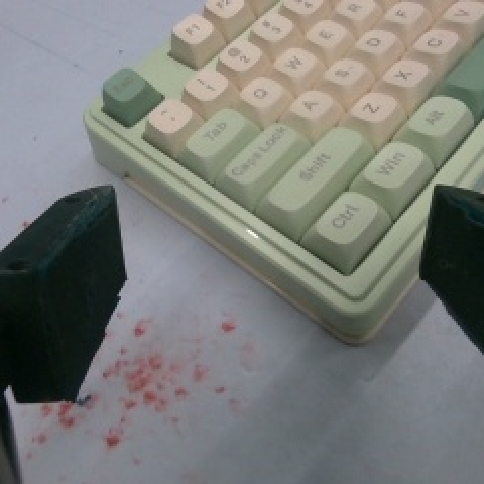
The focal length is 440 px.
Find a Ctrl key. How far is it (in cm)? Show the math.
Pixel: (351, 226)
Endpoints: (323, 259), (372, 200)
Size in the image = sqrt((372 - 323)^2 + (259 - 200)^2) = 77 px
Real size ≈ 2.2 cm
Depth = focal length * real size / size in the image = 440 * 2.2 / 77 = 12.6 cm
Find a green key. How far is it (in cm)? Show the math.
Pixel: (132, 97)
Endpoints: (109, 115), (145, 79)
Size in the image = sqrt((145 - 109)^2 + (115 - 79)^2) = 51 px
Real size ≈ 2.0 cm
Depth = focal length * real size / size in the image = 440 * 2.0 / 51 = 17.3 cm
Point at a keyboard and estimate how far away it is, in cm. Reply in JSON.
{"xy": [289, 126], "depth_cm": 15.2}
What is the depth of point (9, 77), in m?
0.265
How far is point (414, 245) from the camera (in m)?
0.128
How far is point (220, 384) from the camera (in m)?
0.139
